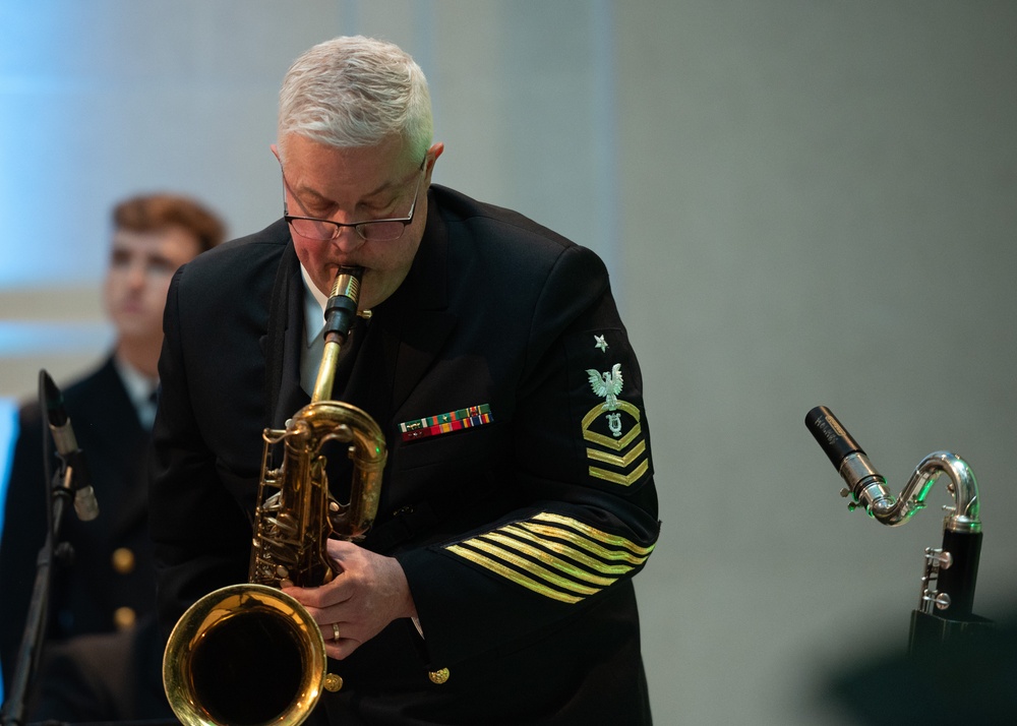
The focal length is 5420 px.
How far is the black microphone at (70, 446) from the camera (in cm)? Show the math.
Edges: (40, 371), (89, 521)
Actual size parallel to the image plane ≈ 18.2 cm
Apparent size = √((89 − 40)² + (521 − 371)²) = 158 px
Distance = focal length × actual size ÷ apparent size = 5420 × 18.2 ÷ 158 = 624.3 cm
